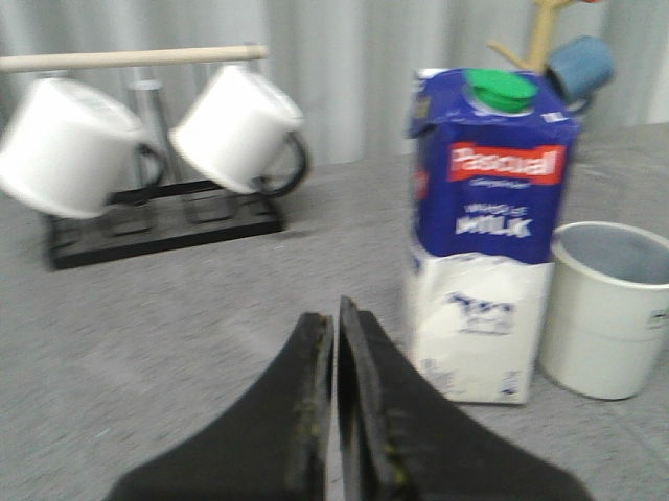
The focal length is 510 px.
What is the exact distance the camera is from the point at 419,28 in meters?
0.69

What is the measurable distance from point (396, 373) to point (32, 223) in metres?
0.57

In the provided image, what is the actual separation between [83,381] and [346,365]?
12.31 inches

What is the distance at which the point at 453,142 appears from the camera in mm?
256

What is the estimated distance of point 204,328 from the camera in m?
0.40

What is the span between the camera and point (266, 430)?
0.225ft

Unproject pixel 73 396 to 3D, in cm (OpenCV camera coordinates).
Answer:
(-17.3, 11.2, 34.2)

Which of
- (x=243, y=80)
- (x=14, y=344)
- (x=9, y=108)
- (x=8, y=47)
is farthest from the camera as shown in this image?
(x=9, y=108)

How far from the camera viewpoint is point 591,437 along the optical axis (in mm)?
318

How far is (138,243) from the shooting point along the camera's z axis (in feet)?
1.62

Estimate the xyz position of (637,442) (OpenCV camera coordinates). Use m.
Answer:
(0.185, 0.132, 0.316)

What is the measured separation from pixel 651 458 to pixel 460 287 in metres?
0.15

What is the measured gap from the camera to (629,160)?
73.5 cm

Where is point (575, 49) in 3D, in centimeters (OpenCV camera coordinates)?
(28.1, -20.9, 60.6)

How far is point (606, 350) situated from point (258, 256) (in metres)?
0.30

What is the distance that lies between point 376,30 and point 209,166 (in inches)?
13.35

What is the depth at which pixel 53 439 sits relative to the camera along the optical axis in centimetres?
31.1

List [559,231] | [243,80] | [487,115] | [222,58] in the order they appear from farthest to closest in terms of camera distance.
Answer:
[222,58] > [243,80] > [559,231] > [487,115]

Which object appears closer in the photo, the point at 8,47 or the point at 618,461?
the point at 618,461

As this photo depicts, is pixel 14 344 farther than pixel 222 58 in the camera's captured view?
No

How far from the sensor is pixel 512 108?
25.4 centimetres

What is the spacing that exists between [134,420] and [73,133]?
220 mm

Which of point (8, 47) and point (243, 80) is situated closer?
point (243, 80)
